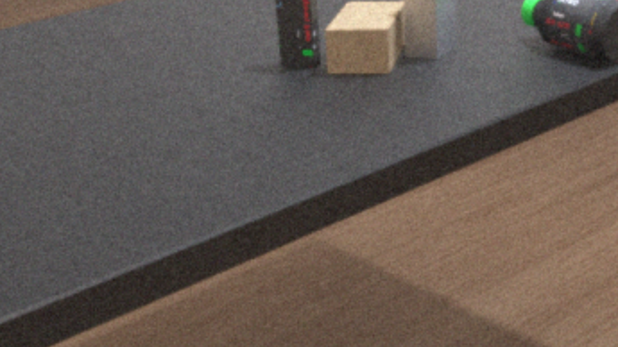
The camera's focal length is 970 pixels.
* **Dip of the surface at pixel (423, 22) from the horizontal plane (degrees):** 90
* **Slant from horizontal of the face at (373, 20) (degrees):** 1
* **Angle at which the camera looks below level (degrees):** 23
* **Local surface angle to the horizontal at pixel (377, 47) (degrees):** 90
